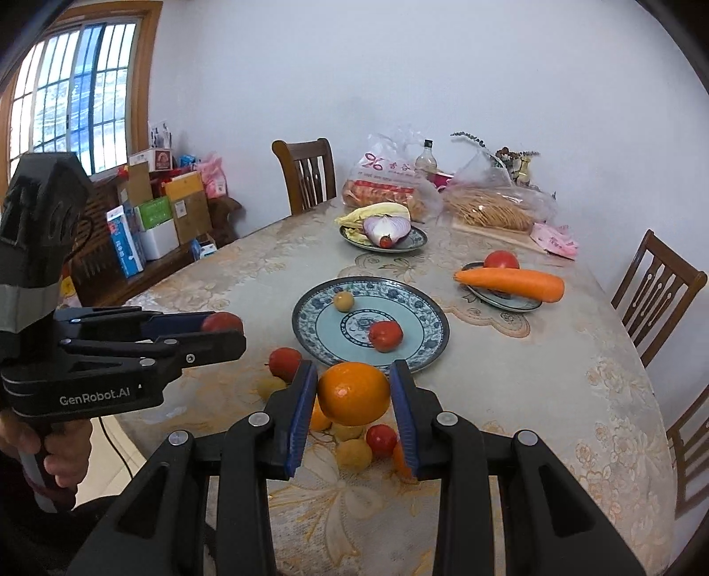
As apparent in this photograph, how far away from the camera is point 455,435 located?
0.225 feet

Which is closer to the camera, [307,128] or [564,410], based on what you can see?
[564,410]

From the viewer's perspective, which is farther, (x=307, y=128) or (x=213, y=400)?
(x=307, y=128)

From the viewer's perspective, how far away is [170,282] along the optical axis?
0.37 metres

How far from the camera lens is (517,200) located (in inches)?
25.69

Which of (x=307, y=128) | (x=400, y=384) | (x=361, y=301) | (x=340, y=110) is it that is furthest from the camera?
(x=307, y=128)

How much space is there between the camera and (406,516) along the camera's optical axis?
5.61 inches

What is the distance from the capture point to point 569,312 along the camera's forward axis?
0.37 metres

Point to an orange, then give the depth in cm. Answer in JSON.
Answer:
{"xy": [353, 392], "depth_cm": 10.9}

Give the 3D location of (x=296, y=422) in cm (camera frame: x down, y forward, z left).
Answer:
(3.9, 7.9, 1.9)

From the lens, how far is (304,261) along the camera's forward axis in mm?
447

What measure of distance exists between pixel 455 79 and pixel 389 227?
39.94 inches

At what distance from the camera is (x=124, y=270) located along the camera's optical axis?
43.15 inches

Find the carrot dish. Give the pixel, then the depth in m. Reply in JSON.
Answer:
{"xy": [510, 299], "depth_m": 0.382}

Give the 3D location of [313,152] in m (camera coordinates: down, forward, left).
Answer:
(-0.603, 1.011, 0.173)

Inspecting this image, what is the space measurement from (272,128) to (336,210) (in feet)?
3.43

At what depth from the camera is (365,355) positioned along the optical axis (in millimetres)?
271

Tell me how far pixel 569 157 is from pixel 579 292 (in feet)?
2.94

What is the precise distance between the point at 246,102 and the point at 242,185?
22.28 inches
